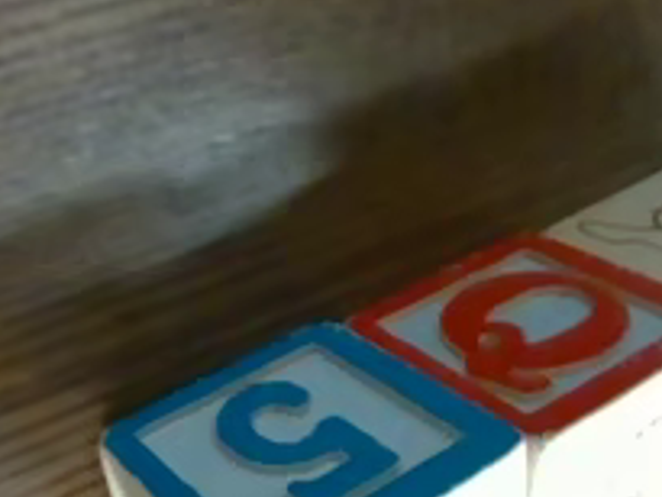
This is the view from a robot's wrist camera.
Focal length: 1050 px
What's the depth to the point at 66,256?
A. 66 cm
B. 18 cm
C. 35 cm
D. 10 cm
-> D. 10 cm
The point at 8,53 to the point at 369,43, how far?
A. 4 cm
B. 7 cm
-> A. 4 cm
How far off is the point at 289,430 from whoever took this picture?
A. 5 cm
B. 14 cm
C. 7 cm
D. 10 cm
-> D. 10 cm
Is the camera more than 6.6 cm away from the point at 553,192?
A. Yes
B. No
-> A. Yes
Find the distance between the point at 8,53 and the camera.
A. 1 cm
B. 5 cm
C. 2 cm
D. 9 cm
-> D. 9 cm
What's the depth of the point at 550,424 in this frame?
A. 1 cm
B. 5 cm
C. 10 cm
D. 2 cm
-> C. 10 cm
